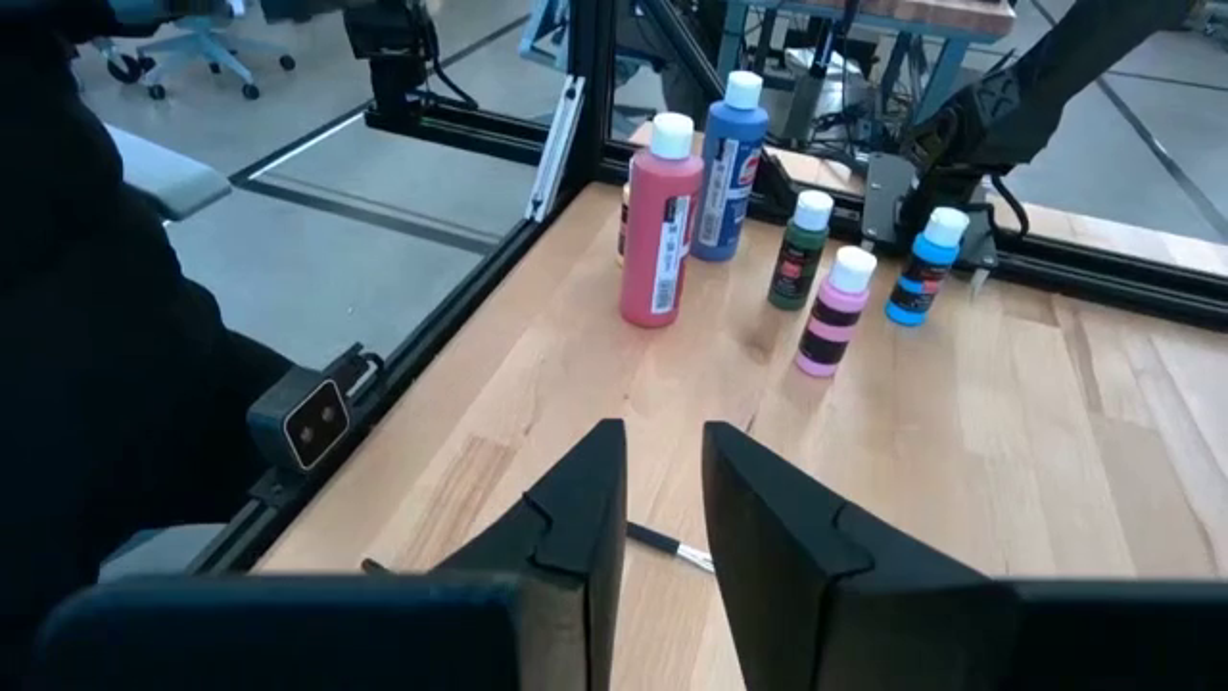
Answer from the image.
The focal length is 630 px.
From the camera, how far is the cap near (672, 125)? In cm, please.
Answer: 41.6 centimetres
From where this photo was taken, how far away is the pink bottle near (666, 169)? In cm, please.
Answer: 42.1 centimetres
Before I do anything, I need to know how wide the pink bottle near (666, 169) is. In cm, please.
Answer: 4.7 centimetres
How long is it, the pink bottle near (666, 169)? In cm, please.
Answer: 16.3 centimetres
